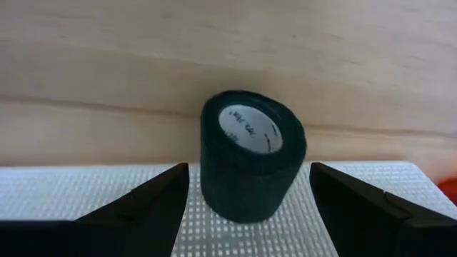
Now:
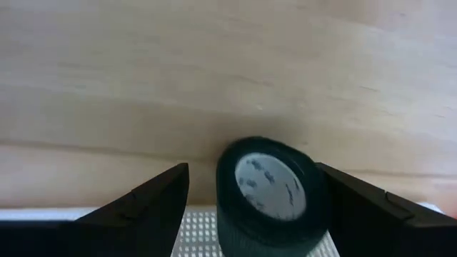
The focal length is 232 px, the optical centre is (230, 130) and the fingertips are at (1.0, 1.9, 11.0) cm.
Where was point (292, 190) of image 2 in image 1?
[270, 137]
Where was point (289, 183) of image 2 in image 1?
[268, 132]
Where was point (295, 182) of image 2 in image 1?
[273, 127]
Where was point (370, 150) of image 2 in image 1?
[345, 104]
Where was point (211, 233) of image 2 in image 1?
[195, 186]
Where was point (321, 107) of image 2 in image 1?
[292, 58]
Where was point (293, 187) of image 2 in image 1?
[271, 132]
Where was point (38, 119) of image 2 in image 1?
[28, 72]
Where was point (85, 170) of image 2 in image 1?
[77, 127]
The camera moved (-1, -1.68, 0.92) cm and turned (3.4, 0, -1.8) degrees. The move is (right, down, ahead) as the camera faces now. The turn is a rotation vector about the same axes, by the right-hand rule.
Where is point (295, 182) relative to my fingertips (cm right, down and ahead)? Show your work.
Same point in image 1: (273, 127)
Lens distortion: small
With the camera's turn undone = (273, 127) rotated by (-3.4, 0, 1.8) degrees = (273, 142)
Parallax in y = 142 - 182 = -40 px
Pixels from centre = 142 - 130 = 12 px
Depth = (focal length * move down - pixels from centre * move ahead) / parallax = (232 * (-1.68) - 12 * 0.92) / (-40) = (-389.76 - 11.04) / (-40) = -400.8 / (-40) = 10.0 cm
Right of the camera = (x - centre x) * depth / focal length = (295 - 230) * 10.0 / 232 = 2.8 cm
Down from the camera = (y - centre y) * depth / focal length = (182 - 130) * 10.0 / 232 = 2.2 cm
Offset = (right, down, depth) - fingertips = (2.8, 2.2, 10.0) - (1.0, 1.9, 11.0) = (1.8, 0.3, -1.0) cm
Would the fingertips close on that exact spot? yes
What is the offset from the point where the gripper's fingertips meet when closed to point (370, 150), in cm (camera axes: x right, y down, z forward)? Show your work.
Same point in image 1: (345, 104)
Lens distortion: small
With the camera's turn undone = (345, 104) rotated by (-3.4, 0, 1.8) degrees = (345, 121)
Parallax in y = 121 - 150 = -29 px
Pixels from centre = 121 - 130 = -9 px
Depth = (focal length * move down - pixels from centre * move ahead) / parallax = (232 * (-1.68) - (-9) * 0.92) / (-29) = (-389.76 - (-8.28)) / (-29) = -381.48 / (-29) = 13.2 cm
Right of the camera = (x - centre x) * depth / focal length = (370 - 230) * 13.2 / 232 = 8.0 cm
Down from the camera = (y - centre y) * depth / focal length = (150 - 130) * 13.2 / 232 = 1.1 cm
Offset = (right, down, depth) - fingertips = (8.0, 1.1, 13.2) - (1.0, 1.9, 11.0) = (7.0, -0.8, 2.2) cm
Would the fingertips close on that exact spot? no
